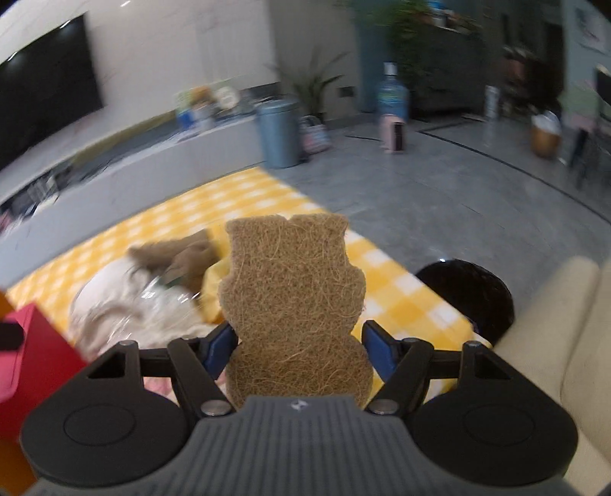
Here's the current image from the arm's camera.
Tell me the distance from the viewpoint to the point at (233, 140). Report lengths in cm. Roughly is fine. Maybe 161 cm.
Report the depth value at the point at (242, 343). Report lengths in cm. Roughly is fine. Around 12 cm.
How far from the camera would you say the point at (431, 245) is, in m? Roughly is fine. Depth: 0.95 m.
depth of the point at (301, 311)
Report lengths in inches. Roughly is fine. 5 in from the camera.
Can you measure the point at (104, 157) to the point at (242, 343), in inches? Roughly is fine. Straight line: 77 in.
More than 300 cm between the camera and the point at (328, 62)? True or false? false
